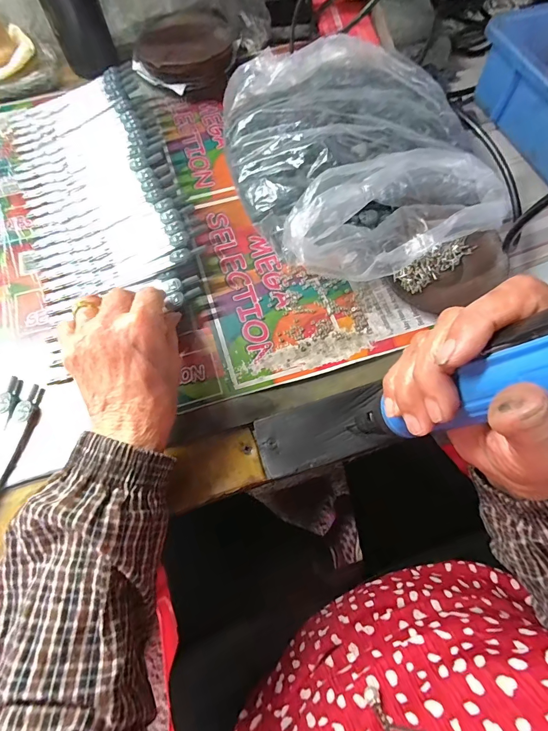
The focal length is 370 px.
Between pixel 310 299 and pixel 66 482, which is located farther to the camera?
pixel 310 299

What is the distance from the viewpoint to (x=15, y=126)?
0.443 metres

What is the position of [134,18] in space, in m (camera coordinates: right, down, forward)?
(-0.191, -0.475, 0.501)

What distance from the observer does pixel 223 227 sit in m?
0.386

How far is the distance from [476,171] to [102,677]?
19.42 inches

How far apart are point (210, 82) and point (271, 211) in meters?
0.240

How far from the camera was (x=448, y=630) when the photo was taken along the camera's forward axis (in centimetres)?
26.0

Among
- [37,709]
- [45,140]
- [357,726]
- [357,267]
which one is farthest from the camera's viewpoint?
[45,140]

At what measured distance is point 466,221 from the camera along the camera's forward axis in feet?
1.102

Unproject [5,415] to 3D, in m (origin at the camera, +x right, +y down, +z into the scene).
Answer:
(-0.223, 0.042, 0.304)

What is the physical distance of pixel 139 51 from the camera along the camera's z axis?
44.6 cm

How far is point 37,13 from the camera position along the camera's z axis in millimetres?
460

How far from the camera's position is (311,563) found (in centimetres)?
68.9

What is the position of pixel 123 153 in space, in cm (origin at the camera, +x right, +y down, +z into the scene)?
(-15.7, -22.1, 38.1)

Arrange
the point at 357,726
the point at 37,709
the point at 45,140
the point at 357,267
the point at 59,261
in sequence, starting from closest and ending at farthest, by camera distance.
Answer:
the point at 37,709, the point at 357,726, the point at 357,267, the point at 59,261, the point at 45,140

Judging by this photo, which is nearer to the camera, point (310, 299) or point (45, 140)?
point (310, 299)

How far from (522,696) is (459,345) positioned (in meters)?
0.198

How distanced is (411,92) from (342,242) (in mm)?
196

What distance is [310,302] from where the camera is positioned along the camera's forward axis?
1.147 ft

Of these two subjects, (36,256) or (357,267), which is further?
(36,256)

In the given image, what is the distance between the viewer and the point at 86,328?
9.38 inches

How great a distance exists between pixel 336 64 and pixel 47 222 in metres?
0.334

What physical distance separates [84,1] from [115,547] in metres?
0.587
